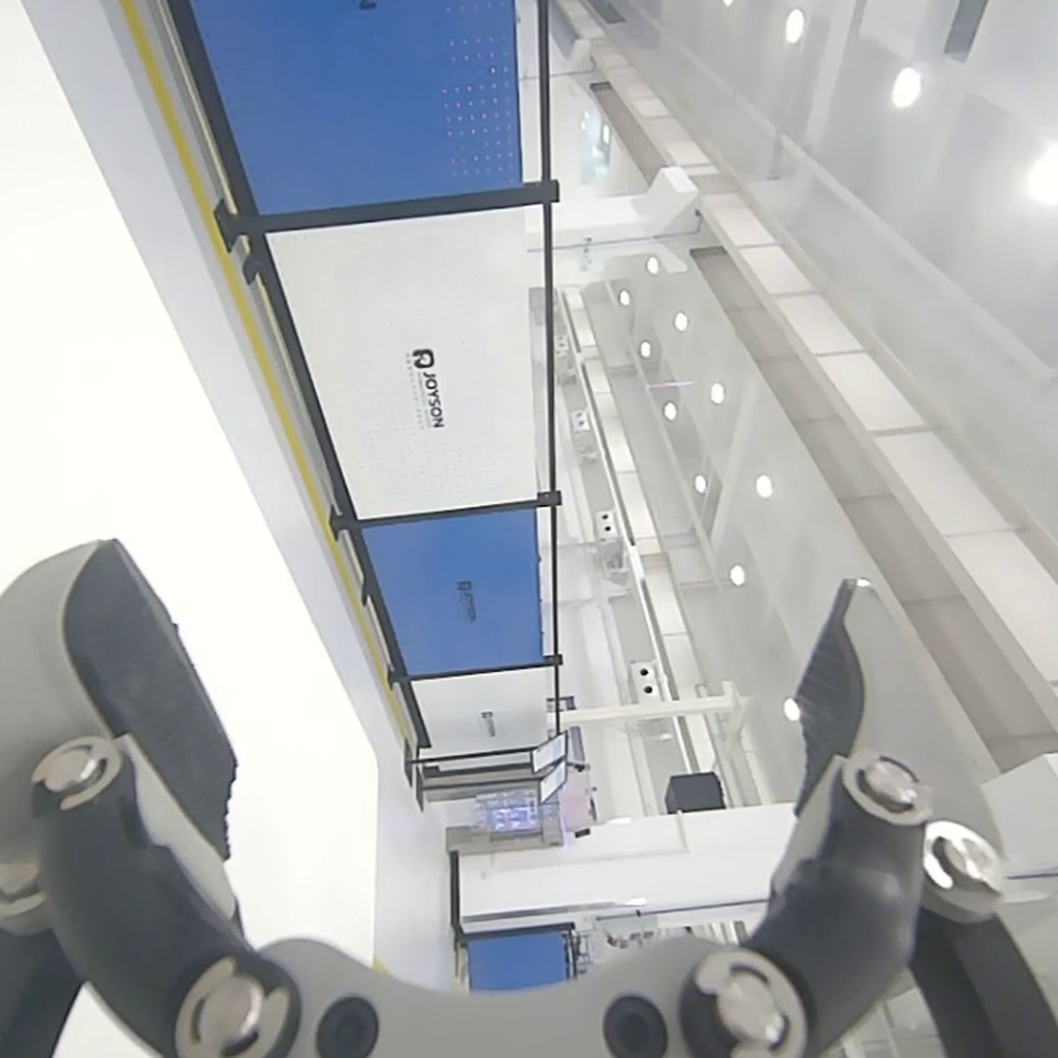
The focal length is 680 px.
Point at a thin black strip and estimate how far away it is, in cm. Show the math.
Position in the image: (525, 194)
Opposite edges: (238, 227), (559, 190)
Size in the image = √((559 - 238)² + (227 - 190)²) = 323 px
Real size ≈ 100.8 cm
Depth = focal length × real size / size in the image = 680 × 100.8 / 323 = 212.2 cm
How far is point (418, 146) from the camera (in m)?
2.002
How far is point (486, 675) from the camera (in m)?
4.054
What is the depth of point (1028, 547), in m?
4.536
